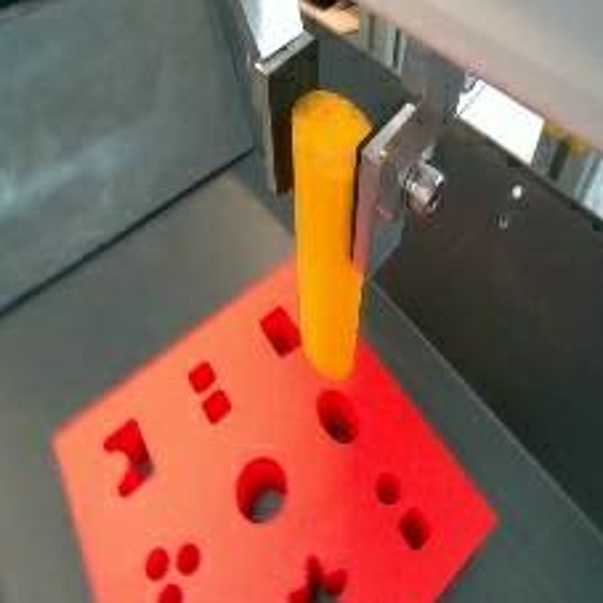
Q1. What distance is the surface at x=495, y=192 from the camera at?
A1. About 30.9 cm.

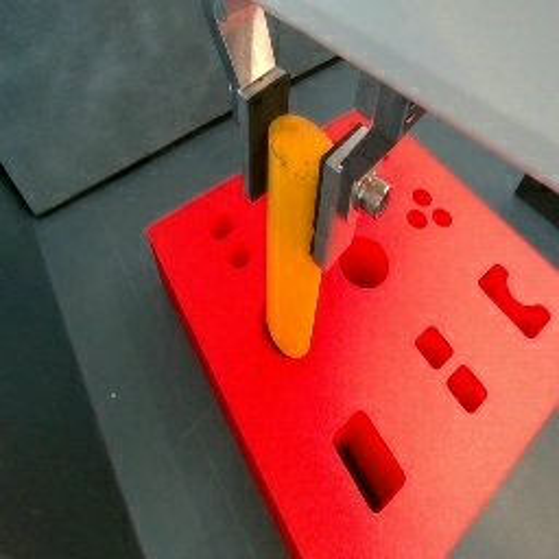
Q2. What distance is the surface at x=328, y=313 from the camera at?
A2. About 22.0 cm.

